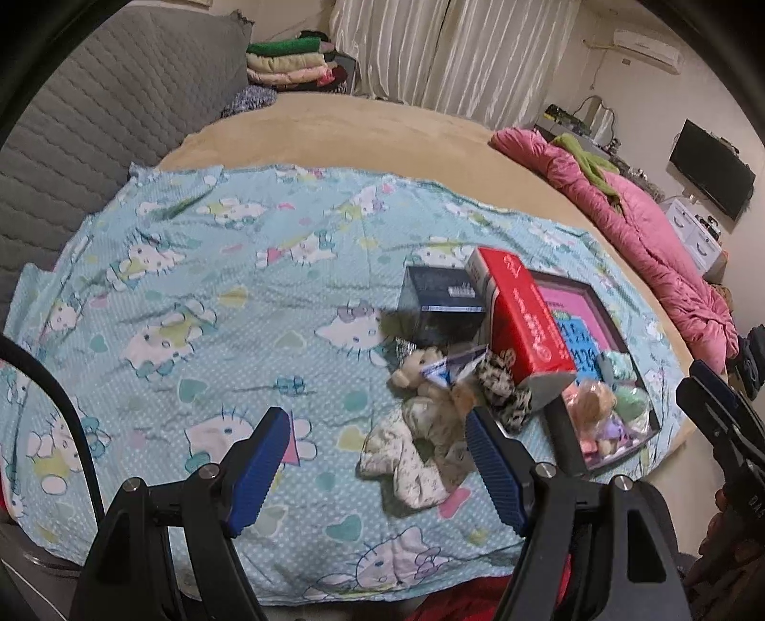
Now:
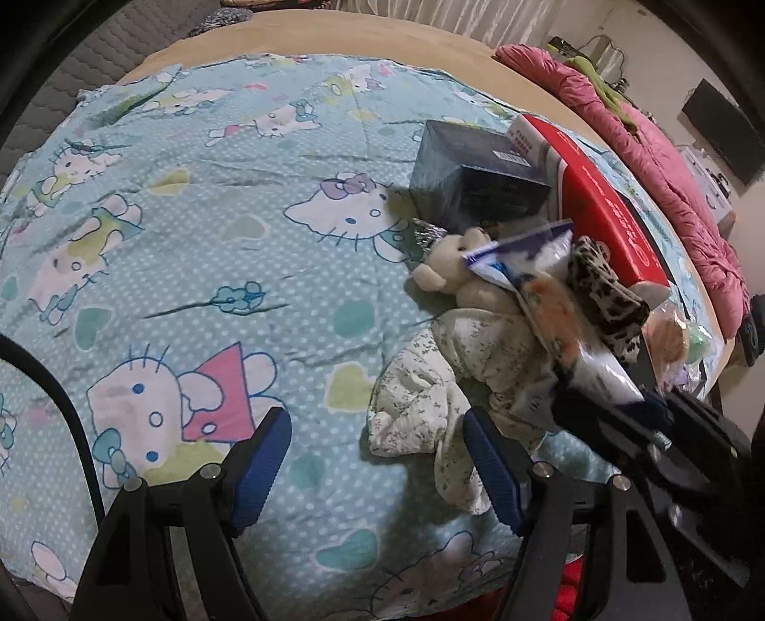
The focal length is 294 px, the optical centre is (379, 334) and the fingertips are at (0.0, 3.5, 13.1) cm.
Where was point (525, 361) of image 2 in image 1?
[453, 428]
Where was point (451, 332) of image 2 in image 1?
[411, 410]
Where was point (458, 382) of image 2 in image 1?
[414, 440]
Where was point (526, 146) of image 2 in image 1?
[476, 276]
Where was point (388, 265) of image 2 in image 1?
[377, 370]
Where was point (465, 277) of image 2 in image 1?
[422, 380]
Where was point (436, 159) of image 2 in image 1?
[410, 297]
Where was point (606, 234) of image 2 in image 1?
[517, 342]
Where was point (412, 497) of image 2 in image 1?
[383, 500]
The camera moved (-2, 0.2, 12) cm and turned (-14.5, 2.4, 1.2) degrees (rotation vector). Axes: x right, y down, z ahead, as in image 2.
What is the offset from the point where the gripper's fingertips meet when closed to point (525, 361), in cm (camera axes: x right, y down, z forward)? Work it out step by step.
Same point in image 1: (453, 428)
Lens distortion: too large to triangulate
Depth by eye ~ 12.8 cm
Right of the camera ~ 7.0 cm
Down from the camera ~ 1.3 cm
Offset = (right, down, depth) - fingertips = (7.0, 1.3, 12.8) - (0.0, 3.5, 13.1) = (7.0, -2.2, -0.3) cm
Would closing now pinch that exact spot? no
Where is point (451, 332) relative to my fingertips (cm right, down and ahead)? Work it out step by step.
Same point in image 1: (411, 410)
Lens distortion: small
Without the rotation = (411, 410) rotated by (14.5, -2.4, -1.2) degrees = (398, 333)
Shift in x = 398 - 451 = -53 px
Pixels from centre = 398 - 379 = 19 px
Depth = (focal length * move right - pixels from centre * move ahead) / shift = (294 * (-2) - 19 * 12) / (-53) = (-588 - 228) / (-53) = -816 / (-53) = 15.4 cm
Right of the camera = (x - centre x) * depth / focal length = (451 - 379) * 15.4 / 294 = 3.8 cm
Down from the camera = (y - centre y) * depth / focal length = (332 - 334) * 15.4 / 294 = -0.1 cm
Offset = (right, down, depth) - fingertips = (3.8, -0.1, 15.4) - (0.0, 3.5, 13.1) = (3.8, -3.6, 2.3) cm
Would closing now pinch that exact spot? no
